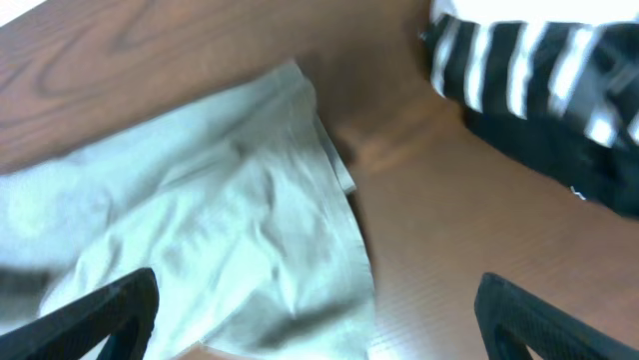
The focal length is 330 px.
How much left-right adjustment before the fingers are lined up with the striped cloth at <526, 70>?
5.0 in right
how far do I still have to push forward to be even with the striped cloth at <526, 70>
5.3 in
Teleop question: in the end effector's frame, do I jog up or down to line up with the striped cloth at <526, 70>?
up
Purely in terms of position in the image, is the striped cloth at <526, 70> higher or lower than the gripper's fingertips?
higher
